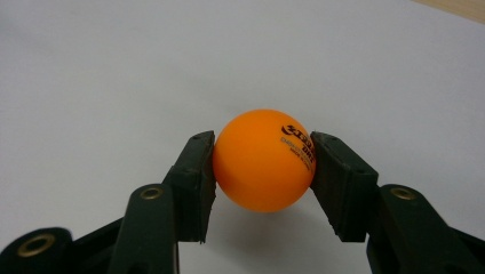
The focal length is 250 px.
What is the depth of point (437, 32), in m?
0.195
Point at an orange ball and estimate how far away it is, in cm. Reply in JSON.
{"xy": [263, 156], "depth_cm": 7.8}
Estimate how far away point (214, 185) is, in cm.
9.2
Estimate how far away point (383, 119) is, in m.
0.161
